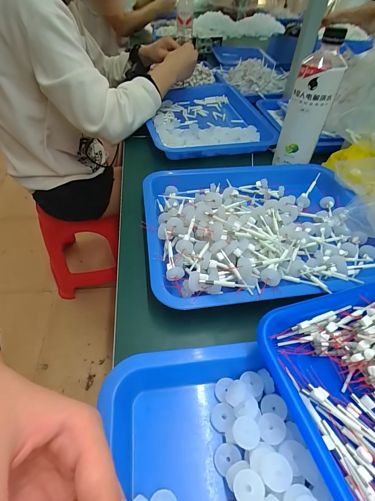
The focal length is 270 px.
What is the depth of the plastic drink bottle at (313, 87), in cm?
43.6
